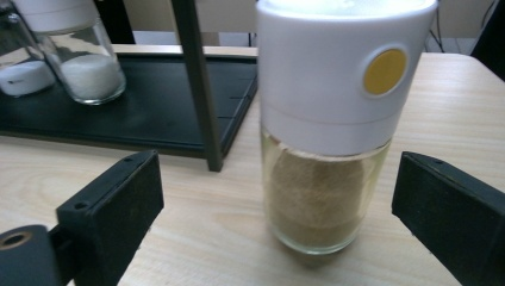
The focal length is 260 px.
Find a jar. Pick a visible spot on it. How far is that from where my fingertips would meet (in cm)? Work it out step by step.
Where the fingertips would meet: pixel (272, 158), depth: about 11.2 cm
Jar: pixel (63, 22), depth: about 22.9 cm
Forward = object depth - fingertip depth = 22.9 - 11.2 = 11.7 cm
Right of the fingertips: about -17.7 cm
Down from the fingertips: about -11.4 cm
Distance = sqrt(forward^2 + right^2 + down^2) = sqrt(11.7^2 + (-17.7)^2 + (-11.4)^2) = 24.1 cm
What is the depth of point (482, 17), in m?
1.211
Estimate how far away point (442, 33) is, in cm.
129.3
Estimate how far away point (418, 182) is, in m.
0.083
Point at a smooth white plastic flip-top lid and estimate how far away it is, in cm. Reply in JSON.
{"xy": [49, 14], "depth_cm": 22.3}
